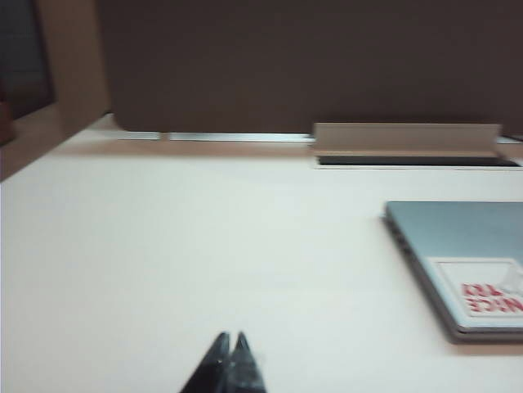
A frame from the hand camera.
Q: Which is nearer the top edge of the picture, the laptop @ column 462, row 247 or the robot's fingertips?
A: the laptop @ column 462, row 247
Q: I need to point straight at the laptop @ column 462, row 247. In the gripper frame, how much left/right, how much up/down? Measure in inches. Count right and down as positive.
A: (+8.5, +6.4)
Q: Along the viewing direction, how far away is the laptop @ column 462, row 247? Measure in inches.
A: 15.9
